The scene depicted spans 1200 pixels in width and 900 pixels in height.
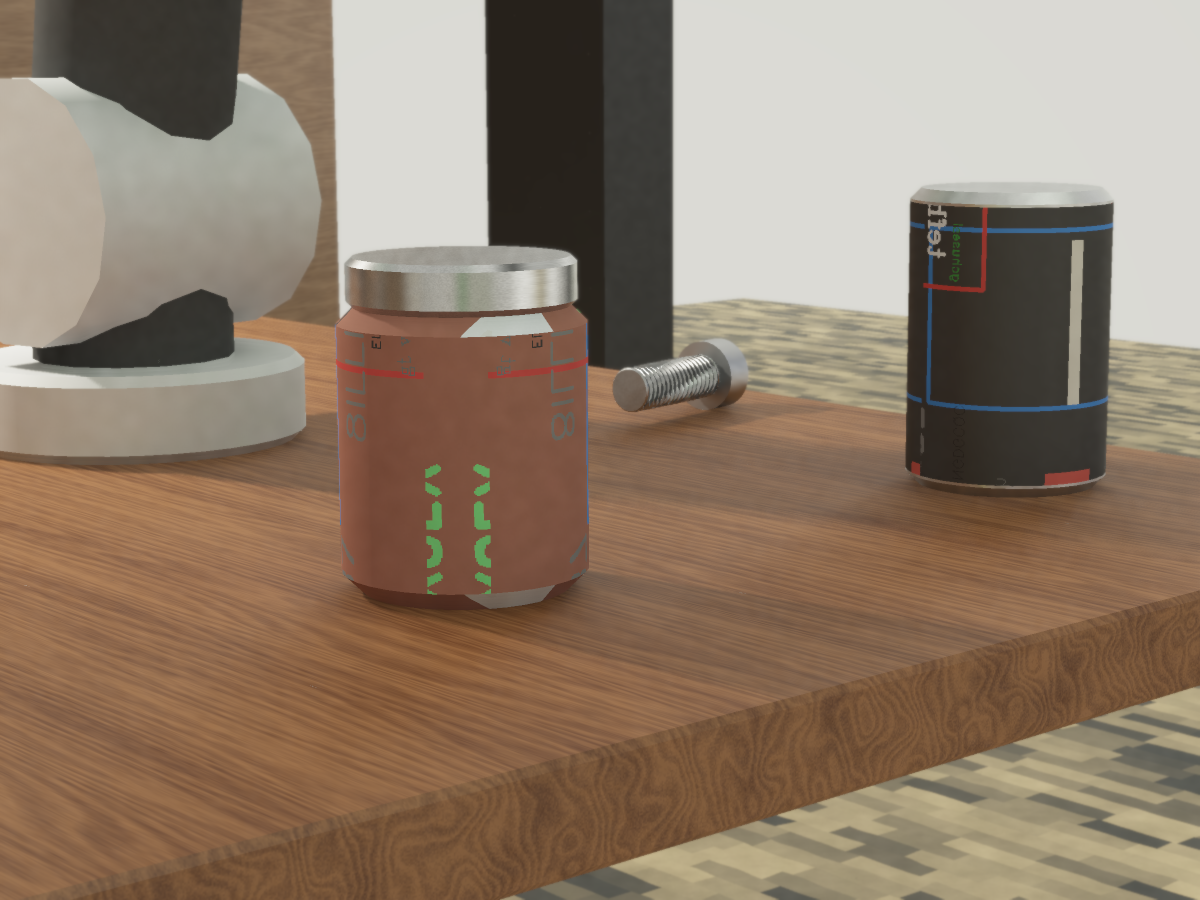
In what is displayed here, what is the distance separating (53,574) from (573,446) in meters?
0.174

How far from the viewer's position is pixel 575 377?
0.697 meters

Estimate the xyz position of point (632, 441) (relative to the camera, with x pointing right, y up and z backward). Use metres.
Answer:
(0.013, 0.004, -0.982)

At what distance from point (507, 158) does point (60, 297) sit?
2.656m

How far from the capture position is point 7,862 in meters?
0.482

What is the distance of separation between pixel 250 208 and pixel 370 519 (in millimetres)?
306

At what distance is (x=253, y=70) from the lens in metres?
5.545

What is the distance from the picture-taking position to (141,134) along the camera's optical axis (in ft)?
3.049

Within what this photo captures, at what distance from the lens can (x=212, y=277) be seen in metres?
0.964

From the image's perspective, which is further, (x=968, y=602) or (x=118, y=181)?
(x=118, y=181)

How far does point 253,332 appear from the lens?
1357 millimetres

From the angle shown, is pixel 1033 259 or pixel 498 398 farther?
pixel 1033 259

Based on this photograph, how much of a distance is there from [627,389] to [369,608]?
1.119ft

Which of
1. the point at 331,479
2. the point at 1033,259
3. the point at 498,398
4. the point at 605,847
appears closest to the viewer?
the point at 605,847

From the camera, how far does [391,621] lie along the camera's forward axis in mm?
680

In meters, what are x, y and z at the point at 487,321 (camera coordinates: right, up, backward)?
(-0.032, 0.037, -0.678)

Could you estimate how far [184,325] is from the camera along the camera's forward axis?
37.85 inches
